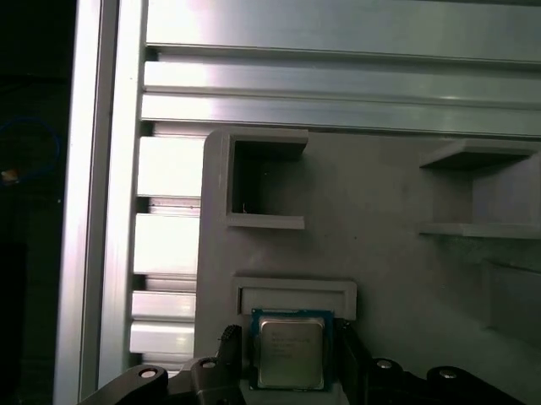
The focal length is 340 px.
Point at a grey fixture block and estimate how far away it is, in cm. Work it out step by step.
Location: (254, 291)
Opposite edges: (234, 296), (356, 301)
Span in pixels = sqrt((356 - 234)**2 + (301 - 296)**2) = 122 px
True span ~ 5.6 cm
Distance from the camera = focal length * true span / span in pixels = 340 * 5.6 / 122 = 15.6 cm
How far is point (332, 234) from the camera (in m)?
0.166
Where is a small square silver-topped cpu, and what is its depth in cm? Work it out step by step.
Location: (290, 341)
Opposite edges: (291, 388), (292, 317)
Span in pixels = sqrt((292 - 291)**2 + (388 - 317)**2) = 71 px
True span ~ 3.2 cm
Distance from the camera = focal length * true span / span in pixels = 340 * 3.2 / 71 = 15.3 cm
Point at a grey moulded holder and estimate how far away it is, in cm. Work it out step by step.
Location: (250, 149)
Opposite edges: (256, 227), (260, 128)
Span in pixels = sqrt((260 - 256)**2 + (227 - 128)**2) = 99 px
True span ~ 3.9 cm
Distance from the camera = focal length * true span / span in pixels = 340 * 3.9 / 99 = 13.4 cm
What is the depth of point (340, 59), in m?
0.177
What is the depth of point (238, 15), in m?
0.176
